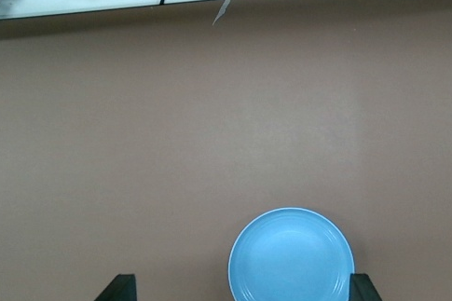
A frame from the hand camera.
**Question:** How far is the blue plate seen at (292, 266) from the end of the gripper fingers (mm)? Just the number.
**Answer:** 443

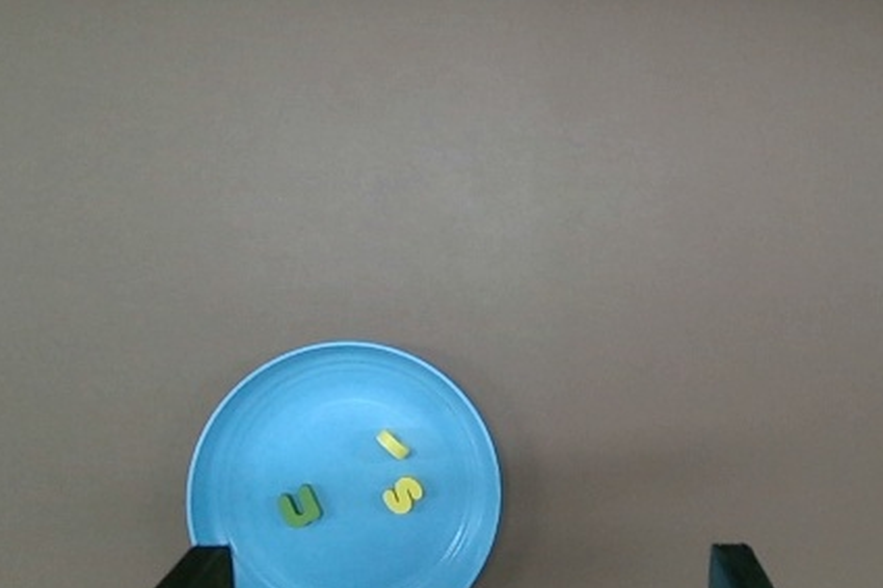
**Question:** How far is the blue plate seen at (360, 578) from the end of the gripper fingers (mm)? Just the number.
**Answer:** 407

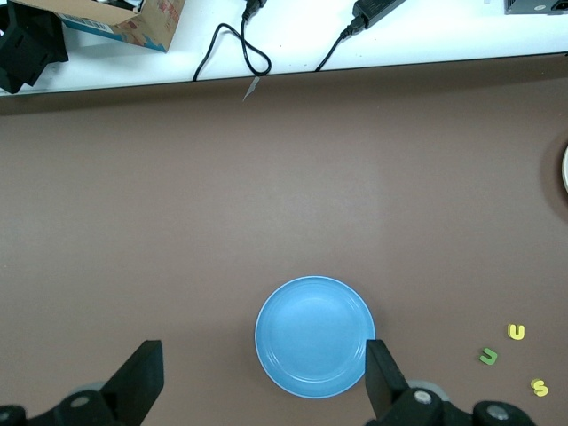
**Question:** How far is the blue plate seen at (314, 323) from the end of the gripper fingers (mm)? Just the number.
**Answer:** 442

